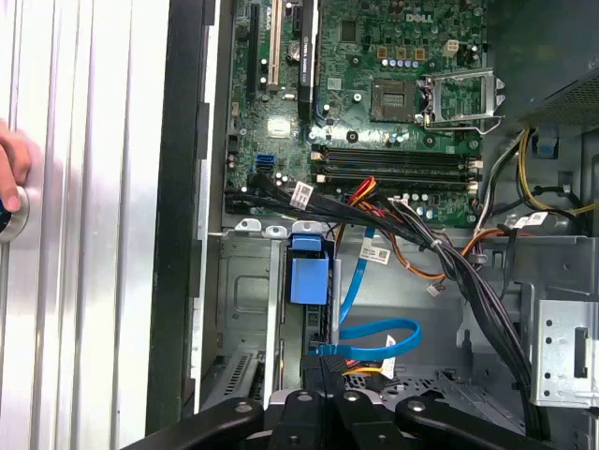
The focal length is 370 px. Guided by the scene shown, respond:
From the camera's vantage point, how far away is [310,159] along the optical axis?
1.178 ft

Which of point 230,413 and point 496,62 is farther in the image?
point 496,62

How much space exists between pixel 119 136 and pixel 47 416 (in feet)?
0.964

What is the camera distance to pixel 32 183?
1.235 ft

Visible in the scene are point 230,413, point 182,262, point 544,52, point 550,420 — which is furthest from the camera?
point 544,52

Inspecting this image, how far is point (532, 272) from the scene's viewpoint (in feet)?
0.896

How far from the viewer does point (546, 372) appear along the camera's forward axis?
8.33 inches

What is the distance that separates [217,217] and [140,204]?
9.9cm

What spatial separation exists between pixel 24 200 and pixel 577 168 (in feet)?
1.829

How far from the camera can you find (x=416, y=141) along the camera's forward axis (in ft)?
1.185

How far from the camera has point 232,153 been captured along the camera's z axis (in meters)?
0.355

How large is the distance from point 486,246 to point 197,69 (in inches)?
10.95

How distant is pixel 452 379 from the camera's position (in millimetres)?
357

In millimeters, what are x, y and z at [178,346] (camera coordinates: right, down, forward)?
(-64, 63, 198)

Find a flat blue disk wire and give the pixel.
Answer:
[378,353]

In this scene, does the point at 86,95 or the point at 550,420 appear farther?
the point at 86,95

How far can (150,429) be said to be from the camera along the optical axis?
196mm

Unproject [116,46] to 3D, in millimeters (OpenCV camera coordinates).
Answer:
(-187, -188, 380)
